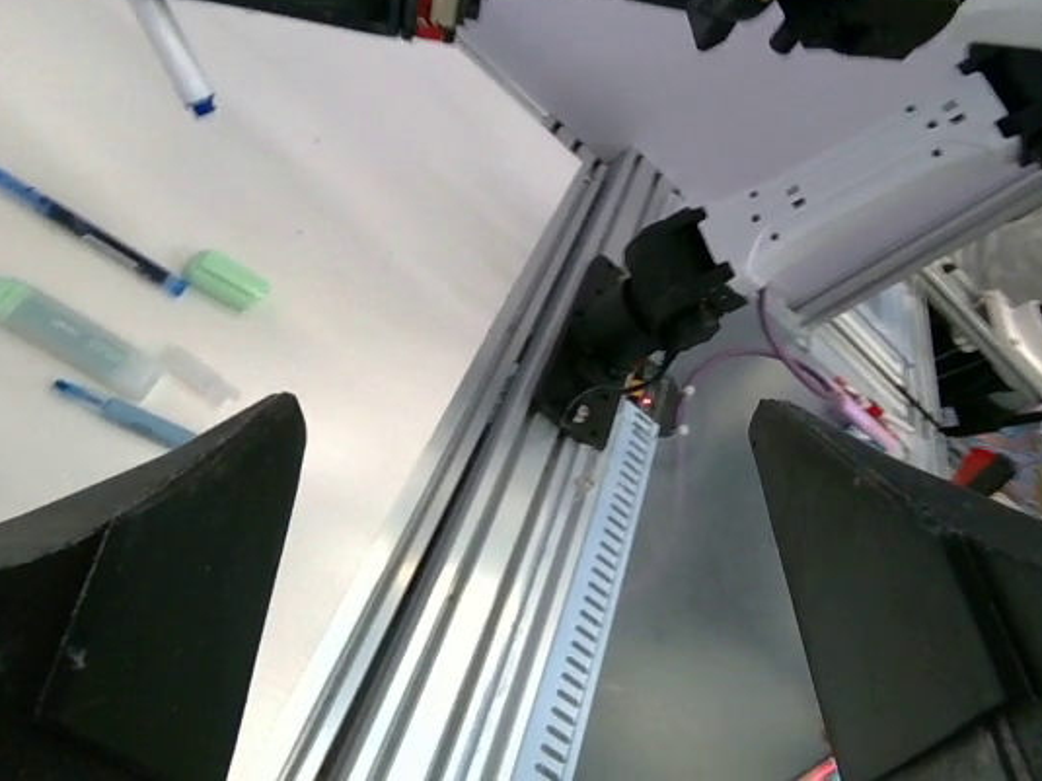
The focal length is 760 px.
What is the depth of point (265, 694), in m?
0.361
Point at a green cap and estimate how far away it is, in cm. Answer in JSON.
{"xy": [211, 273], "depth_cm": 43.7}
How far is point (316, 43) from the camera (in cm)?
61.7
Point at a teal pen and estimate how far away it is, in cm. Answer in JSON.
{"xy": [119, 411], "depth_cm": 37.5}
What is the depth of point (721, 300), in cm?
53.2
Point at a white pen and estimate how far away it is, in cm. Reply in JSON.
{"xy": [172, 49], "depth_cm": 22.3}
